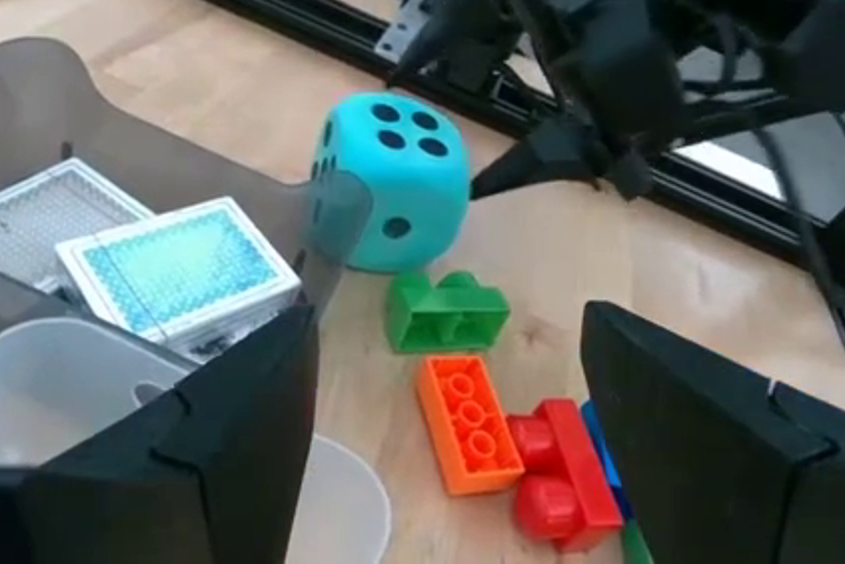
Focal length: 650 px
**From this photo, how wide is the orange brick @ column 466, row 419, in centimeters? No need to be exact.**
4 cm.

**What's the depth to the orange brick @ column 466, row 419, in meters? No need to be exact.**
0.31 m.

